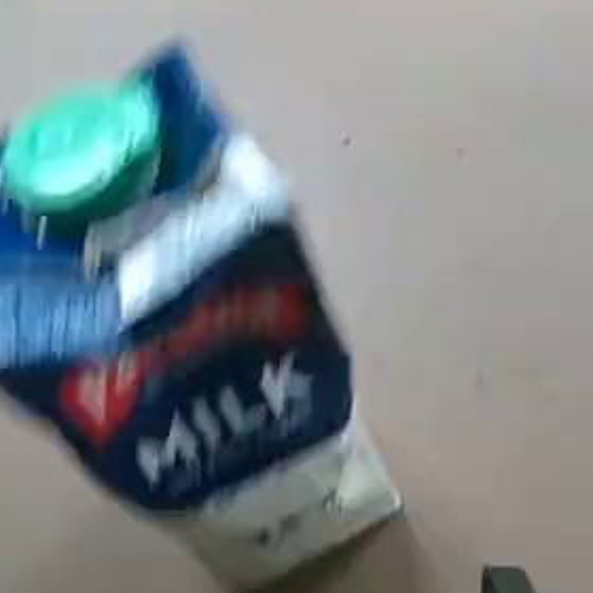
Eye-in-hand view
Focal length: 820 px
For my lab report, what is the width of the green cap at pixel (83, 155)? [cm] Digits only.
3

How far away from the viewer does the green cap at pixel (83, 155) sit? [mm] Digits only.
170

